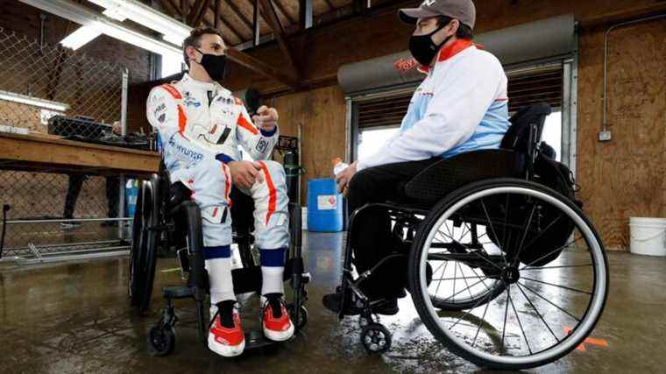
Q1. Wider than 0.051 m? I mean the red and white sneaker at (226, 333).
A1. Yes.

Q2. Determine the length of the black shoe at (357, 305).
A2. ~0.27 m.

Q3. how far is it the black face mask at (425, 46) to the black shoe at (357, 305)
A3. ~0.98 m.

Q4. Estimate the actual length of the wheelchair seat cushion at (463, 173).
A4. ~0.38 m.

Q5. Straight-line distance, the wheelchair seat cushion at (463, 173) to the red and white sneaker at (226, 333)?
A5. ~0.91 m.

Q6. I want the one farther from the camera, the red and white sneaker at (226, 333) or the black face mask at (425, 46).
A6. The black face mask.

